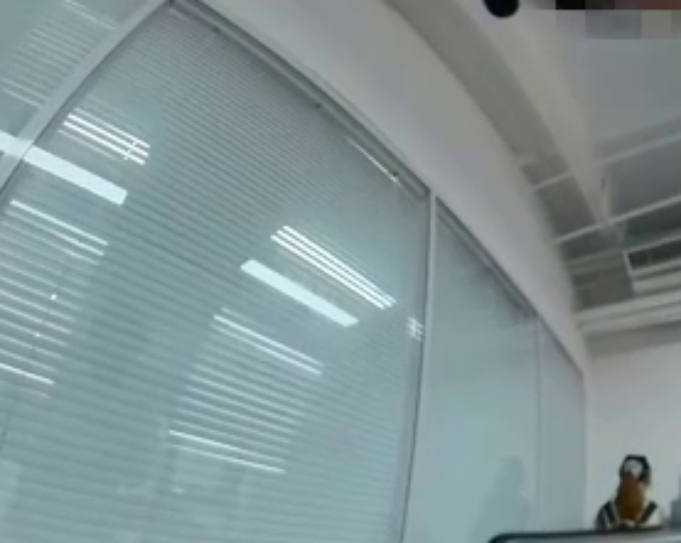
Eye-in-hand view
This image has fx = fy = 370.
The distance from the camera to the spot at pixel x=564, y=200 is 2.87 m.
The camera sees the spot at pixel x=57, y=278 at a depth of 0.53 m.
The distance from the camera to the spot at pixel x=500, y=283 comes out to 1.82 m.
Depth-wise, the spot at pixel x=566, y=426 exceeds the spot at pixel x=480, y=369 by 0.70 m.
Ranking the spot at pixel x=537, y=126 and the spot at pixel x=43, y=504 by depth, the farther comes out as the spot at pixel x=537, y=126.
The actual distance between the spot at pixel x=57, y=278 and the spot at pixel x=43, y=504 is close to 0.37 m.
